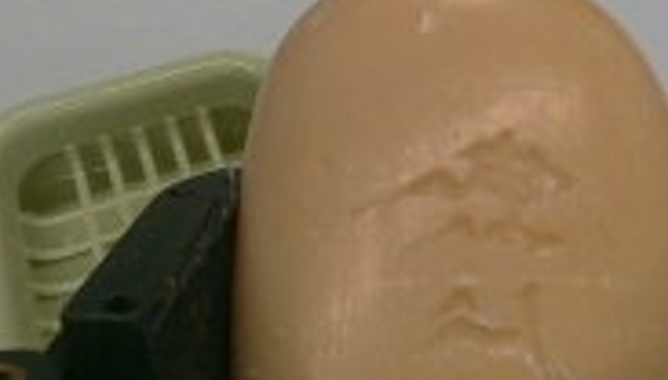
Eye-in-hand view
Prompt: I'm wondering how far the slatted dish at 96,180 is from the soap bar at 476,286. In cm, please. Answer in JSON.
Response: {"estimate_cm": 15.3}

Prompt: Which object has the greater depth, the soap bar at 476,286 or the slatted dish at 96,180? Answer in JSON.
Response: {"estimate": "slatted dish"}

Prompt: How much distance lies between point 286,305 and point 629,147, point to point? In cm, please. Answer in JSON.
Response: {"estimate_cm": 4.1}

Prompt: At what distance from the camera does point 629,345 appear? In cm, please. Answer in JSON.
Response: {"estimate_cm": 7.7}

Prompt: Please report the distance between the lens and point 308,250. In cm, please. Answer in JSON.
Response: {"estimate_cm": 8.3}

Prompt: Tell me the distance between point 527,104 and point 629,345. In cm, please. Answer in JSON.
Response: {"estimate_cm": 2.7}

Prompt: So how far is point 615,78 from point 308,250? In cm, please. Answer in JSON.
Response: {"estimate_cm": 4.1}

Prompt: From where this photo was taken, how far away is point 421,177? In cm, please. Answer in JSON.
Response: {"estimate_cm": 8.3}

